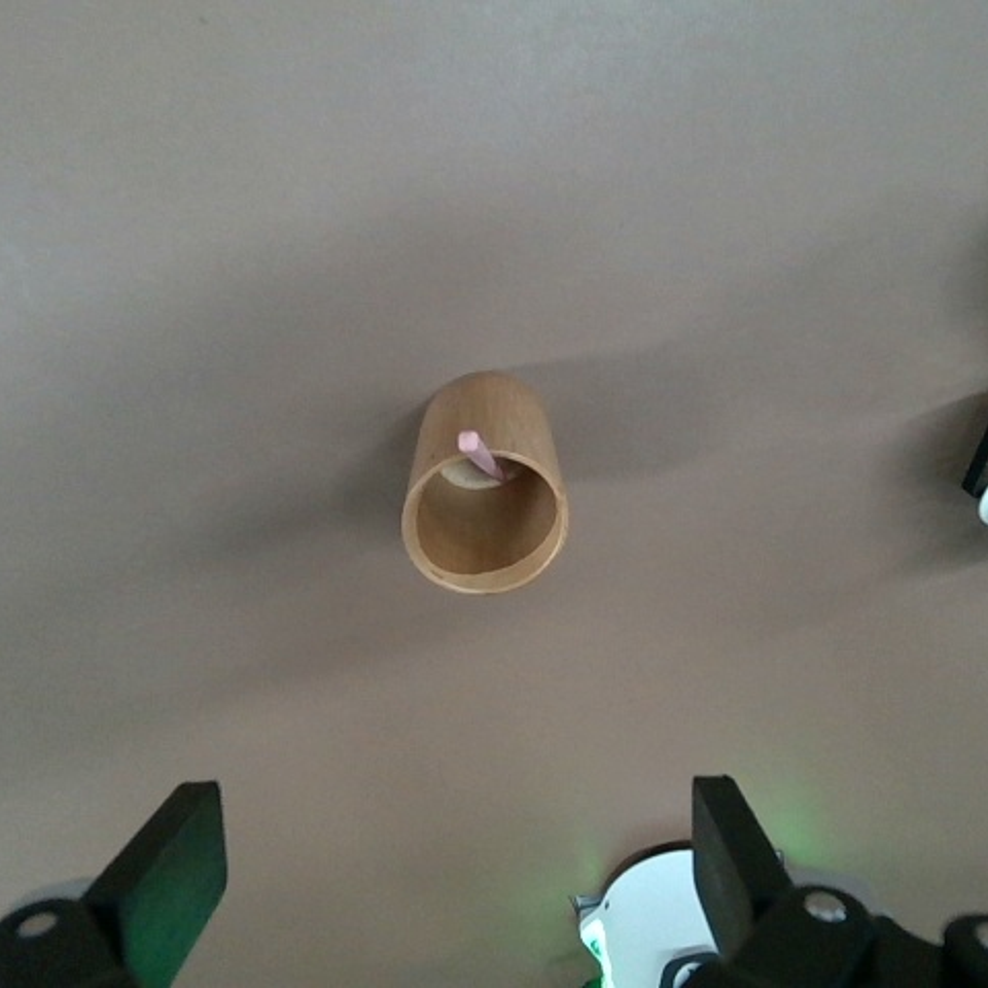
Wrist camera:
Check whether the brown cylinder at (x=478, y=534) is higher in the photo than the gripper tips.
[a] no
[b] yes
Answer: [b]
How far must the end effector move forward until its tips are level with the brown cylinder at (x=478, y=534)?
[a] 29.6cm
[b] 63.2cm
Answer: [a]
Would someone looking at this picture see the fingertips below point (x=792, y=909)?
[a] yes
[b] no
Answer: [b]
